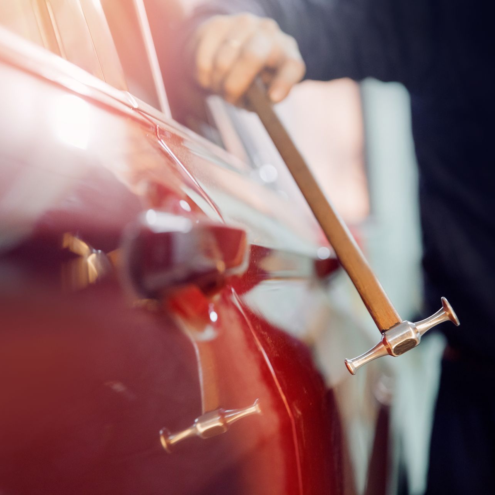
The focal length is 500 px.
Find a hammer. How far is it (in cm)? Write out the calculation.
Location: (346, 247)
Endpoints: (250, 87), (408, 349)
Size in pixels = √((408 − 250)² + (349 − 87)²) = 306 px
Physical size ≈ 24.5 cm
Depth = focal length × physical size / size in pixels = 500 × 24.5 / 306 = 40.0 cm
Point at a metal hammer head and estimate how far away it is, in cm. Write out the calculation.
Location: (404, 336)
Endpoints: (347, 367), (453, 309)
Size in pixels = √((453 − 347)² + (367 − 309)²) = 121 px
Physical size ≈ 8.3 cm
Depth = focal length × physical size / size in pixels = 500 × 8.3 / 121 = 34.3 cm
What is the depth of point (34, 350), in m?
0.23
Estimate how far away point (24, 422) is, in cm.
23.0
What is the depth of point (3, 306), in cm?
22.9
